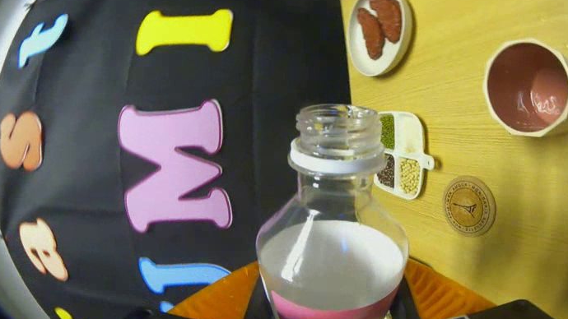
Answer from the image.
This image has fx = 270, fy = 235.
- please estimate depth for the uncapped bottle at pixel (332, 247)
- ~3.6 inches
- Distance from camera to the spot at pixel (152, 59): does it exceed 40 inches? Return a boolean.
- false
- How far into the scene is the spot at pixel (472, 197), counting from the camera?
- ~11.1 inches
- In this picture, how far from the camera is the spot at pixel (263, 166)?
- ~26.8 inches
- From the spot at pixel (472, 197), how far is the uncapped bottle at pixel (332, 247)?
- ~11.6 inches
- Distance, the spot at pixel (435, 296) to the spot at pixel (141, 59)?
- ~32.7 inches
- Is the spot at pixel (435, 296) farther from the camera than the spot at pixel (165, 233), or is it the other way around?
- the spot at pixel (165, 233)
